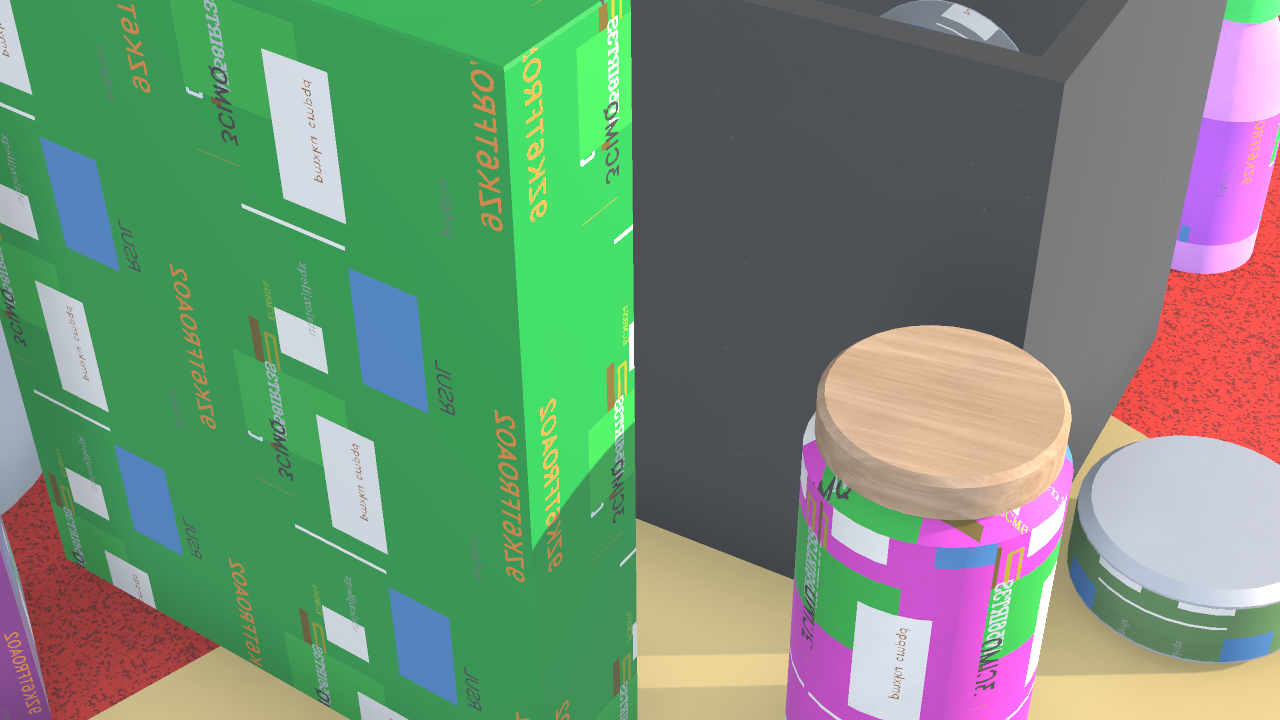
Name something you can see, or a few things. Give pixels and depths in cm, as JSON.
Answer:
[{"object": "jar", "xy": [927, 529], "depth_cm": 47.7}]

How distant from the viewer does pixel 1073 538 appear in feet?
2.11

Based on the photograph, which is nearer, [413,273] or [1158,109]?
[413,273]

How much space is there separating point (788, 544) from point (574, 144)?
0.25 meters

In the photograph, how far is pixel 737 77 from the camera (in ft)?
1.79

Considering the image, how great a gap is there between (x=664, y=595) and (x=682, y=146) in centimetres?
16.8

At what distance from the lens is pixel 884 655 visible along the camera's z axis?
1.657 feet

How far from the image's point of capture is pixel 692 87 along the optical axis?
555 millimetres

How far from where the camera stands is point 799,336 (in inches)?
23.18

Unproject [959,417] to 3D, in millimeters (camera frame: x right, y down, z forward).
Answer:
(84, 15, 485)

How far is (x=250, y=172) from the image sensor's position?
476 mm

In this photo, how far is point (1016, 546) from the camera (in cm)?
48.1

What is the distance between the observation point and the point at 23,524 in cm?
67.9

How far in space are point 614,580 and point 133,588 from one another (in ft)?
0.65

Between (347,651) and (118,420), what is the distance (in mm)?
104

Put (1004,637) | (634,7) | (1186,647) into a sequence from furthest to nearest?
(1186,647) > (634,7) > (1004,637)

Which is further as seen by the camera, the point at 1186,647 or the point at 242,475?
the point at 1186,647

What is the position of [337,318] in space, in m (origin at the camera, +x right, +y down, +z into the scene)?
(-0.080, -0.011, 0.488)
